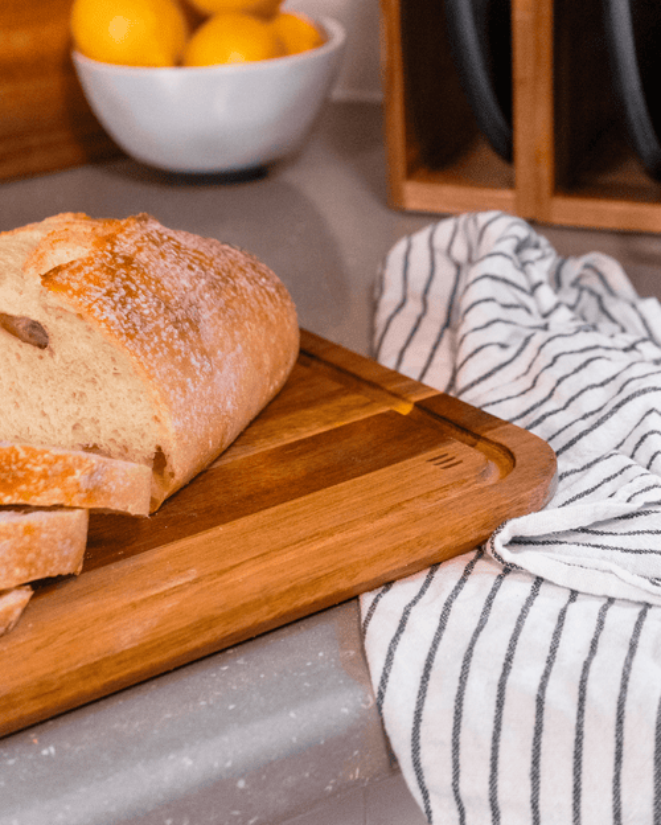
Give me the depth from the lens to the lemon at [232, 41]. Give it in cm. 96.2 centimetres
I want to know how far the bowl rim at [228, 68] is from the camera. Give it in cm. 95.6 centimetres
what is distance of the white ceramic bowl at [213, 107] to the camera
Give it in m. 0.978 metres
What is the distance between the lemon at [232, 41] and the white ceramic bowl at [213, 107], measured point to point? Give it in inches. 1.8 inches
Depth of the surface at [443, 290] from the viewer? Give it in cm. 87.6 centimetres
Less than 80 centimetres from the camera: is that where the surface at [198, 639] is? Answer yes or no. Yes
